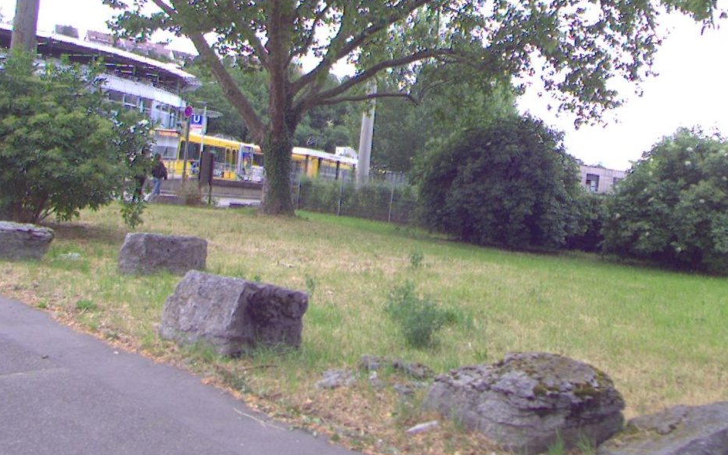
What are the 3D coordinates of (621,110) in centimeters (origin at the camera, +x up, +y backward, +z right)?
(332, -2188, 763)

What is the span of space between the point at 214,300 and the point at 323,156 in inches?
2087

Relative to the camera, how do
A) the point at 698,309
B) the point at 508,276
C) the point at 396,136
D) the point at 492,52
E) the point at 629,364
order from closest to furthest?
the point at 629,364, the point at 698,309, the point at 508,276, the point at 492,52, the point at 396,136

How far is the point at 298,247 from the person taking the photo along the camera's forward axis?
584 inches

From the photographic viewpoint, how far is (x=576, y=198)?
22908mm

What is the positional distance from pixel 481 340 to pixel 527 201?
14925mm

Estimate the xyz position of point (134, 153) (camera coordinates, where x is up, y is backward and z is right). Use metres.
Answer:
(1.17, -12.83, -3.70)

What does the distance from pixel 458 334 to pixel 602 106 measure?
15.9m

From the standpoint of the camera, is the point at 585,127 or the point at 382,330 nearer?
the point at 382,330

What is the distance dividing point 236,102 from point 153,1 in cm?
335

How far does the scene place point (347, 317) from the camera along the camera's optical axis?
25.6 feet

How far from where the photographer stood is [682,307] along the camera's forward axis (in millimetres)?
11367

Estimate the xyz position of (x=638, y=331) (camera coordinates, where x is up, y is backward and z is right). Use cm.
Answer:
(-118, -878, 326)

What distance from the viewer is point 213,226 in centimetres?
1762

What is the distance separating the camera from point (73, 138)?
38.7 ft

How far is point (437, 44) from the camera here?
67.9ft

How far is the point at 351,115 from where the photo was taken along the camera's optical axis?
4502 centimetres

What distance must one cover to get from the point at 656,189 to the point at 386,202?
12.8m

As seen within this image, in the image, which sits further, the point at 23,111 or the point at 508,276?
the point at 508,276

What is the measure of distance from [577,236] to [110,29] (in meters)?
16.3

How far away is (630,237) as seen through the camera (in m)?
22.0

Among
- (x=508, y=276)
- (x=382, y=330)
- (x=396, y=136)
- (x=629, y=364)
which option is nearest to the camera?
(x=629, y=364)

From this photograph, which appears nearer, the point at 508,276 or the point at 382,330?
the point at 382,330
